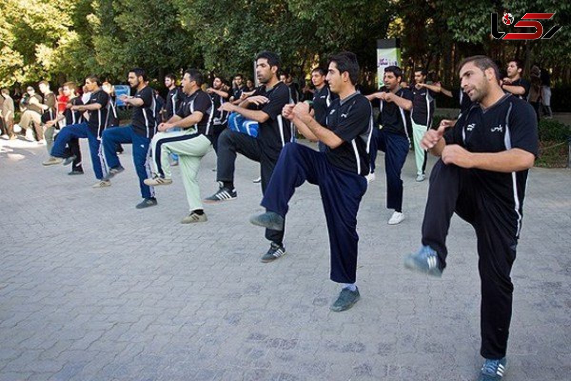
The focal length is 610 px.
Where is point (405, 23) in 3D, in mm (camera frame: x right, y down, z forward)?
(4118, -5756, 20859)

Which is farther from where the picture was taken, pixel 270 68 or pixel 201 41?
pixel 201 41

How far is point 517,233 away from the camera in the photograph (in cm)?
350

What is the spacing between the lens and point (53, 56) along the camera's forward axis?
24406 millimetres

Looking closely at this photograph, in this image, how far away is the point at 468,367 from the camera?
3.78m

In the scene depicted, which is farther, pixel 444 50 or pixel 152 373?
pixel 444 50

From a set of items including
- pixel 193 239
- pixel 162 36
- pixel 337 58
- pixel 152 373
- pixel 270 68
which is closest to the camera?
pixel 152 373

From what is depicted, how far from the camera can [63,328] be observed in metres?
4.59

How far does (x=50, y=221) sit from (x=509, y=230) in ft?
21.3

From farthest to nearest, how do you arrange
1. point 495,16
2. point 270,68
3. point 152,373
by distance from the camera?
point 495,16 → point 270,68 → point 152,373

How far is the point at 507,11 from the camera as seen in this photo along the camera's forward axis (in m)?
11.4

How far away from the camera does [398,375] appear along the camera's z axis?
3684mm

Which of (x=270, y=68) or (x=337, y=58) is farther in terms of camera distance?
(x=270, y=68)

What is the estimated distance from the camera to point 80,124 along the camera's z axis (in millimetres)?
10164

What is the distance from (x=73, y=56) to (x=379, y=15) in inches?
536

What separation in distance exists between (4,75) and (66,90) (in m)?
13.8

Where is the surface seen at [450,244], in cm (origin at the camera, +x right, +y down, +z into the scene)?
(173, 57, 637)

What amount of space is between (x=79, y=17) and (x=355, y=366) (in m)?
24.5

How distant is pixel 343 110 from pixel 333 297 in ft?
5.10

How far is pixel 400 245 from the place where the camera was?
253 inches

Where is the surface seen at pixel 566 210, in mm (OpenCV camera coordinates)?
(3547, 250, 7664)

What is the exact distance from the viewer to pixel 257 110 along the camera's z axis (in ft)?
19.4

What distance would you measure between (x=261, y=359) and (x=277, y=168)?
53.3 inches
